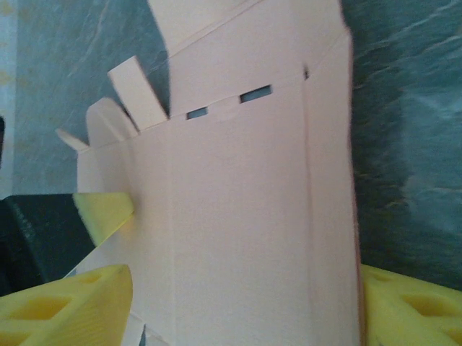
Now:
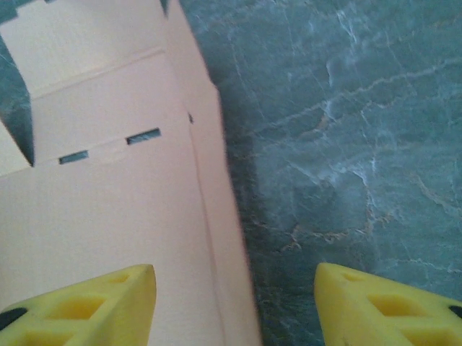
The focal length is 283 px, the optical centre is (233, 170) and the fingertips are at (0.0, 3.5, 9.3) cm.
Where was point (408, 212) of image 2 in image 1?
out of view
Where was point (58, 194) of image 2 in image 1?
[185, 146]
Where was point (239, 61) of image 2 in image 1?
out of view
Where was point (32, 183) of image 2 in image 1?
[167, 135]
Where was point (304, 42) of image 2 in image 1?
out of view
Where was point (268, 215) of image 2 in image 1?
[371, 163]
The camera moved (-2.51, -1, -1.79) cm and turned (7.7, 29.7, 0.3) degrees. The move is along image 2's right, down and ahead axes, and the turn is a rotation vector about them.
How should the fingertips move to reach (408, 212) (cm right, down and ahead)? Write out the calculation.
Same point in image 1: out of view, so can't triangulate
Depth by eye ≈ 11.4 cm
Right of the camera = (x - centre x) * depth / focal length = (408 - 233) * 11.4 / 283 = 7.0 cm
Down from the camera = (y - centre y) * depth / focal length = (212 - 170) * 11.4 / 283 = 1.7 cm
Offset = (right, down, depth) - fingertips = (7.0, 1.7, 11.4) - (0.0, 3.5, 9.3) = (7.0, -1.8, 2.1) cm
Between the fingers? no
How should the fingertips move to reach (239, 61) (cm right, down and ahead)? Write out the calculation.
Same point in image 1: out of view, so can't triangulate
Depth by eye ≈ 14.1 cm
Right of the camera = (x - centre x) * depth / focal length = (239 - 233) * 14.1 / 283 = 0.3 cm
Down from the camera = (y - centre y) * depth / focal length = (61 - 170) * 14.1 / 283 = -5.4 cm
Offset = (right, down, depth) - fingertips = (0.3, -5.4, 14.1) - (0.0, 3.5, 9.3) = (0.3, -8.9, 4.8) cm
Between the fingers? no
